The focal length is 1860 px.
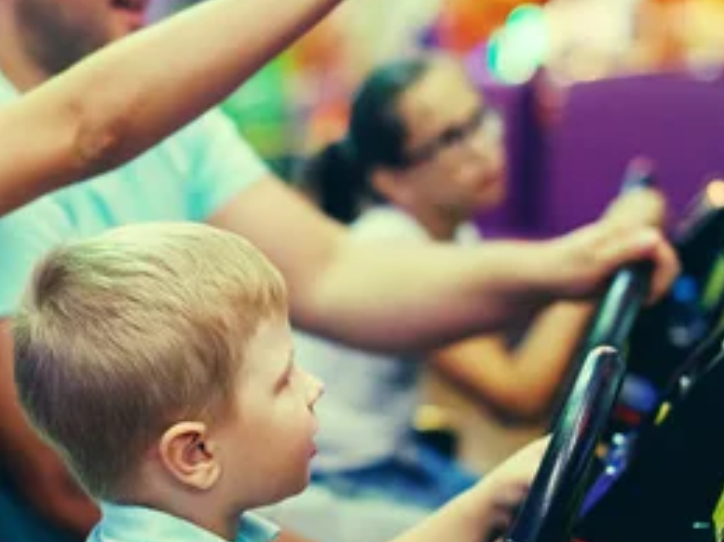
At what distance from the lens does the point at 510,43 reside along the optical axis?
9.16 meters

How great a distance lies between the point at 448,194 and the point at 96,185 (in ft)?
4.32

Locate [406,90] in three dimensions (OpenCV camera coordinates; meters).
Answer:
(0.08, -0.34, 3.54)

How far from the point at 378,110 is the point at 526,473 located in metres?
1.94

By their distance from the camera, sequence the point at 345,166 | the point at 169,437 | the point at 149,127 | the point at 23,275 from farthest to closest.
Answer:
the point at 345,166
the point at 23,275
the point at 149,127
the point at 169,437

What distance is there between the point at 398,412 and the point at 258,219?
2.27 feet

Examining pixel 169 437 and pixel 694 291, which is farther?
pixel 694 291

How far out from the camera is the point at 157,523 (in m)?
1.40

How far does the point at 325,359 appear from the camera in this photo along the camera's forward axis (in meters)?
3.11

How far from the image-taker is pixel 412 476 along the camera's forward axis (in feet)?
10.1

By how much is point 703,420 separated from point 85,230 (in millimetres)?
883

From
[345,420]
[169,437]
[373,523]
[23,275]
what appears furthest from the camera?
[345,420]

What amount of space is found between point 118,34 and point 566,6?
7.16 meters

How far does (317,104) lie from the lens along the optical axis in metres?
9.14

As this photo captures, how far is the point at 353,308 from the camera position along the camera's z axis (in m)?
2.57

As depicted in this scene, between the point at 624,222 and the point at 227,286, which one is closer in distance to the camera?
the point at 227,286

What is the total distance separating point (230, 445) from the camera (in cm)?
141

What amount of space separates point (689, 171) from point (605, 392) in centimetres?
420

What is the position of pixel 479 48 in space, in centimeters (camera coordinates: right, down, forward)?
(60, -114, 969)

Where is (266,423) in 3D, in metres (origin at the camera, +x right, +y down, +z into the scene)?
(-0.07, 0.12, 1.41)

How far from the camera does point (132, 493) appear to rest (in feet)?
4.68

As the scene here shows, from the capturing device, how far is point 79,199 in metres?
2.30

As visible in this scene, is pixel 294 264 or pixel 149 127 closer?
pixel 149 127
